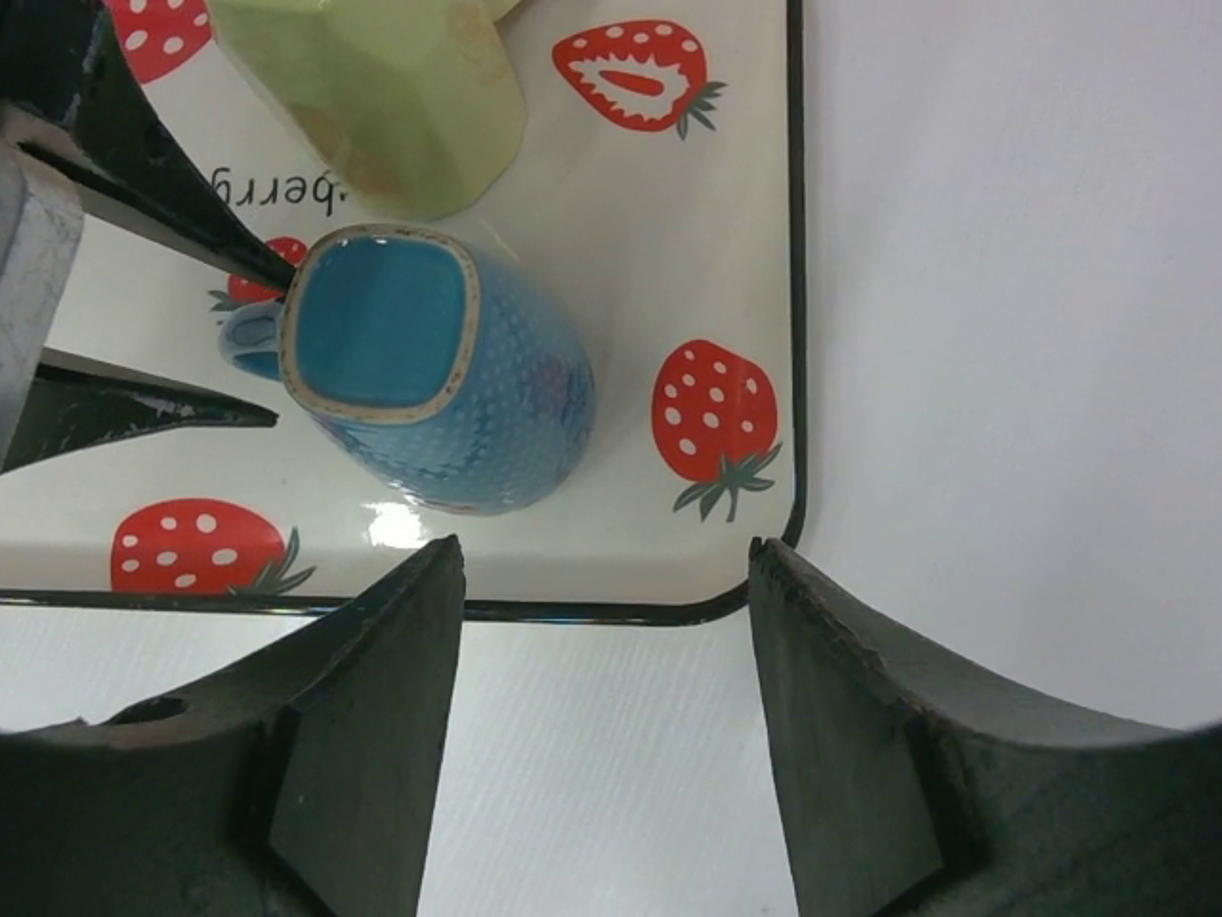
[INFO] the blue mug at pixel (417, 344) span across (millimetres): 64
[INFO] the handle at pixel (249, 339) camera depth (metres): 0.259
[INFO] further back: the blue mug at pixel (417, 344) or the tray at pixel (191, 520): tray
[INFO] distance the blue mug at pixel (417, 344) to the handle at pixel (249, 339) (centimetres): 9.1
